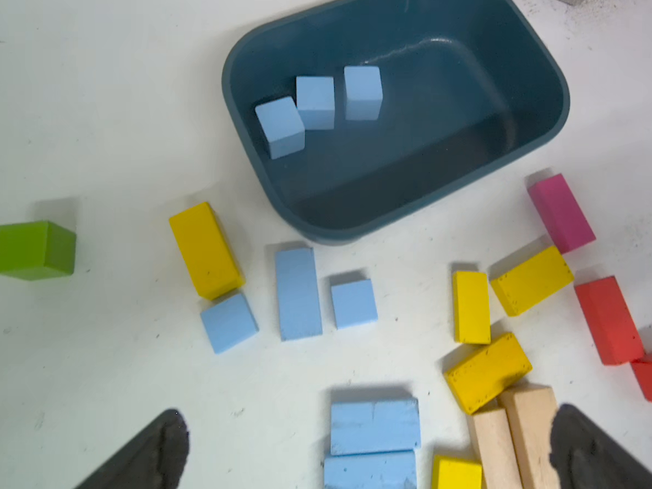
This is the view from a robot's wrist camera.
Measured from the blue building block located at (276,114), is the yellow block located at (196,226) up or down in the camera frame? down
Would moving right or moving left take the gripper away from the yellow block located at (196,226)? right
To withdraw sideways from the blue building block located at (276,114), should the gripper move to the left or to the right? right
